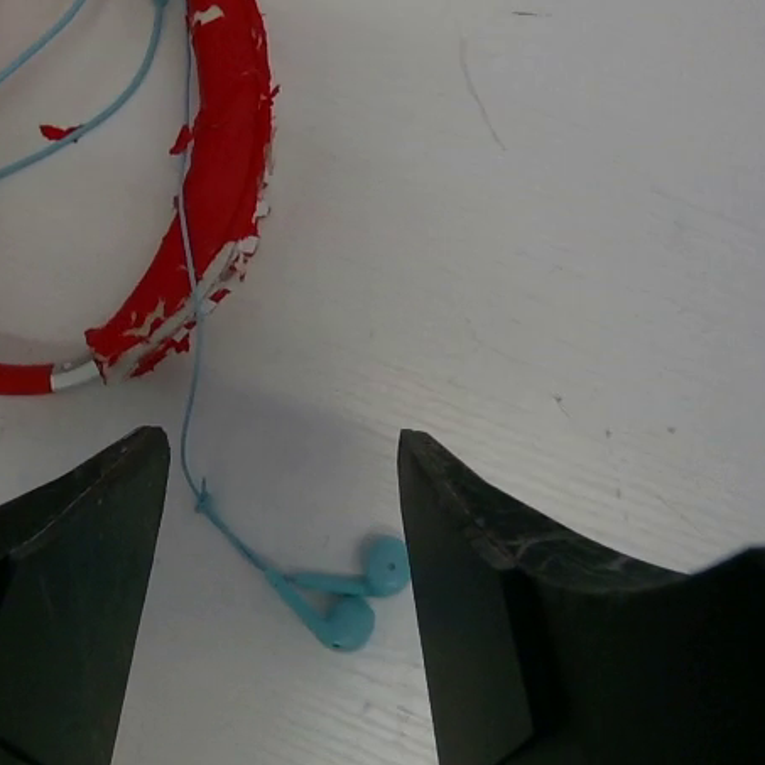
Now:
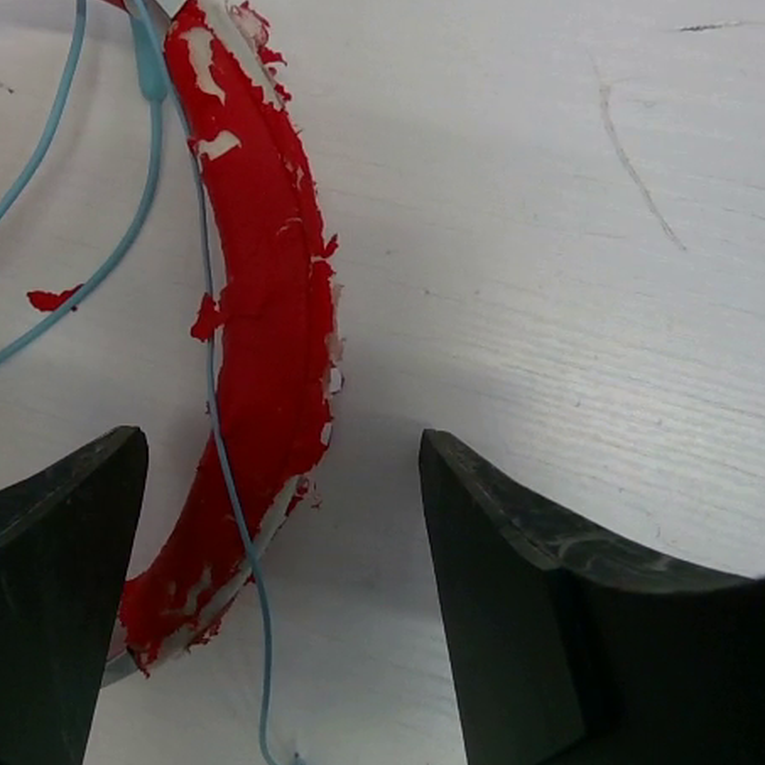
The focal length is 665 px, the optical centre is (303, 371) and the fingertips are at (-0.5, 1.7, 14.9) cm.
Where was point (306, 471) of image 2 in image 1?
[241, 240]
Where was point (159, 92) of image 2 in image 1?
out of view
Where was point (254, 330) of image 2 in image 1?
[216, 139]
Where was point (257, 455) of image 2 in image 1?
[209, 225]
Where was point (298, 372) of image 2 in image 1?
[243, 169]
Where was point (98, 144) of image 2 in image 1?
[106, 34]
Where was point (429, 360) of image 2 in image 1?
[329, 205]
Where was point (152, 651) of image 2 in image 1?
[112, 360]
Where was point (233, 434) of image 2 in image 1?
[193, 210]
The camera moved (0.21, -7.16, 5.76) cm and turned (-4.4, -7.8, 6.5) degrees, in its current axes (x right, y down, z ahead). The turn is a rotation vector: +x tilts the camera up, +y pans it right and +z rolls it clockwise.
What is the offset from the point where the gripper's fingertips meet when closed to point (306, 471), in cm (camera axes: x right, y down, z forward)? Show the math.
In image 1: (241, 240)
Lens distortion: small
With the camera's turn undone = (241, 240) rotated by (4.4, 7.8, -6.5) degrees = (314, 190)
Shift in y = 190 − 471 = -281 px
Pixels from centre = 190 − 371 = -181 px
Depth = (focal length × move down − pixels from centre × move ahead) / shift = (665 × (-7.16) − (-181) × 5.76) / (-281) = (-4761.4 − (-1042.56)) / (-281) = -3718.84 / (-281) = 13.2 cm
Right of the camera = (x − centre x) × depth / focal length = (306 − 303) × 13.2 / 665 = 0.1 cm
Down from the camera = (y − centre y) × depth / focal length = (471 − 371) × 13.2 / 665 = 2.0 cm
Offset = (right, down, depth) − fingertips = (0.1, 2.0, 13.2) − (-0.5, 1.7, 14.9) = (0.6, 0.3, -1.7) cm
If I closed now, would that point be between the fingertips? maybe
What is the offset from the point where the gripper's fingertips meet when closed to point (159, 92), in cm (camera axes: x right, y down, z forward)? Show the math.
In image 1: out of view, so can't triangulate
Estimated depth ≈ 16.1 cm
Right of the camera = (x − centre x) × depth / focal length = (159 − 303) × 16.1 / 665 = -3.5 cm
Down from the camera = (y − centre y) × depth / focal length = (92 − 371) × 16.1 / 665 = -6.8 cm
Offset = (right, down, depth) − fingertips = (-3.5, -6.8, 16.1) − (-0.5, 1.7, 14.9) = (-3.0, -8.5, 1.2) cm
If I closed now, would that point be between the fingertips? no
